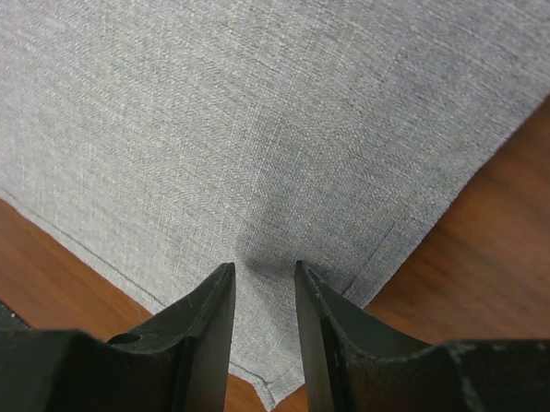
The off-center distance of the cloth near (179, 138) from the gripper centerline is 34 millimeters to the left.
